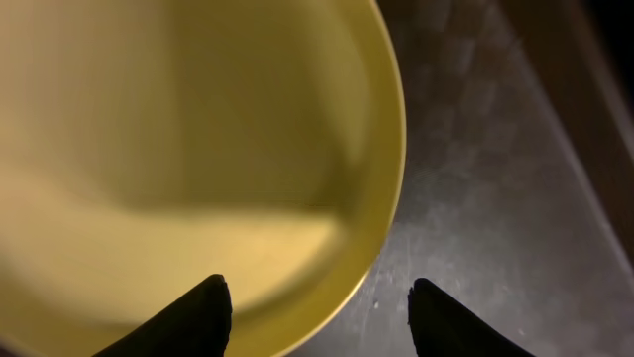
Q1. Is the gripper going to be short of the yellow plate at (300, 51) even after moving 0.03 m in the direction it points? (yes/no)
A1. yes

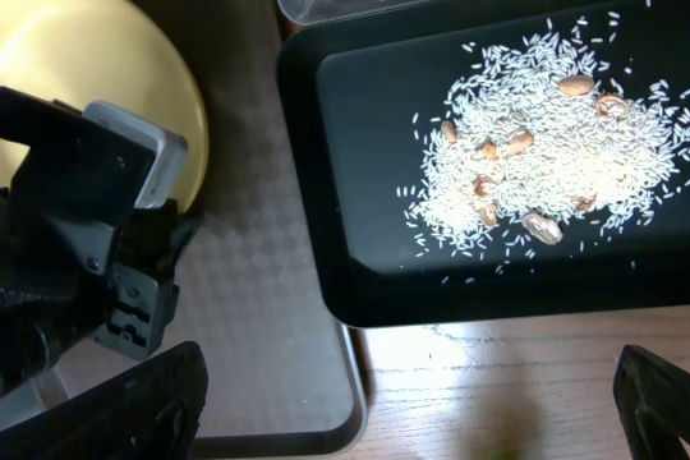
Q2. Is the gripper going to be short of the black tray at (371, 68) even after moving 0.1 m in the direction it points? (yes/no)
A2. yes

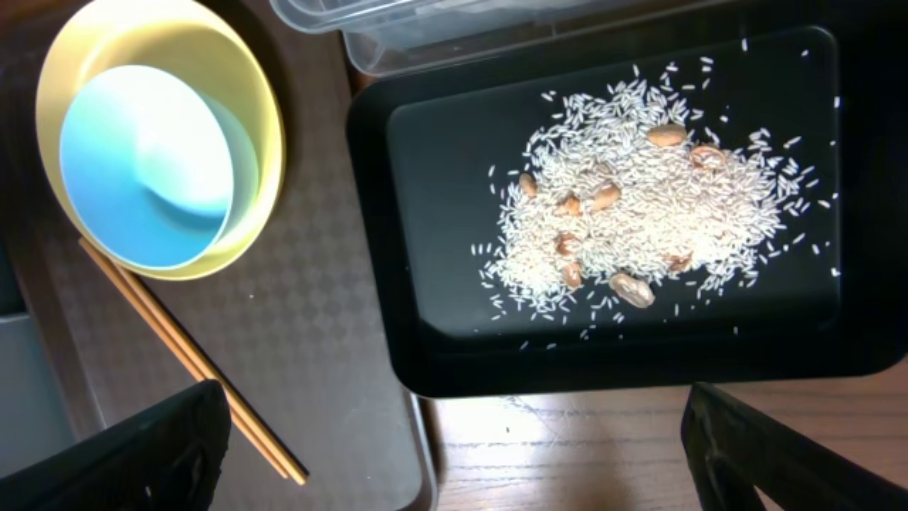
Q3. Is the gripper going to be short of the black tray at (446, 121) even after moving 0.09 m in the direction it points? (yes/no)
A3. yes

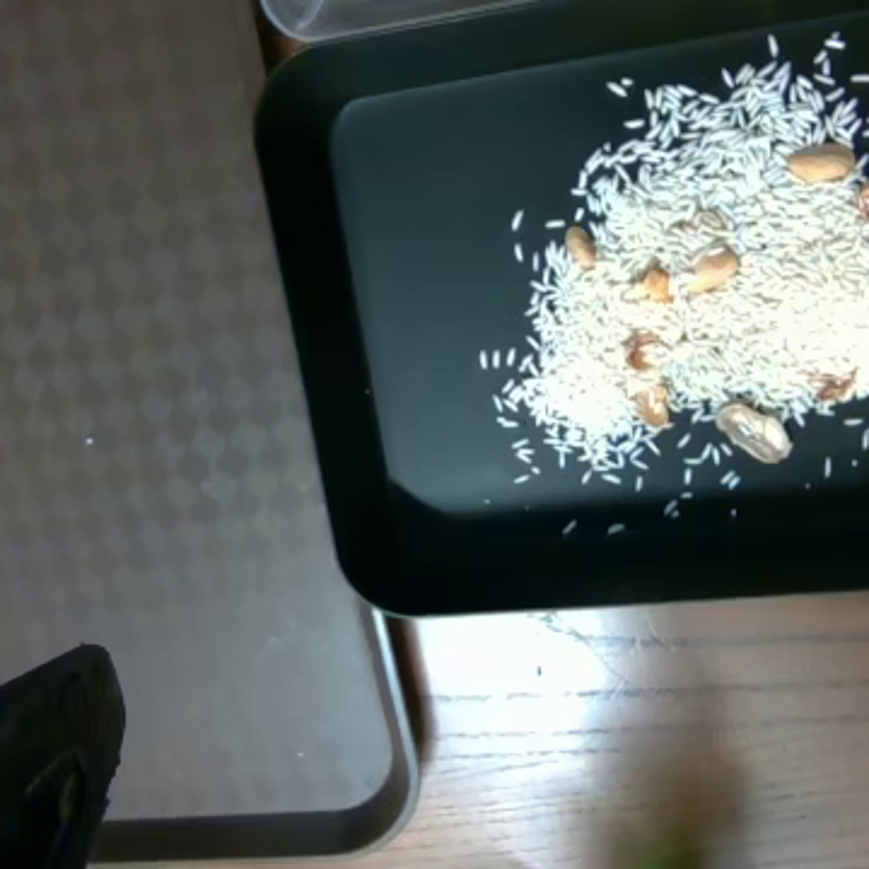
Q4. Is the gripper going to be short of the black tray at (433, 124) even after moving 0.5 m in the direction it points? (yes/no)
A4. no

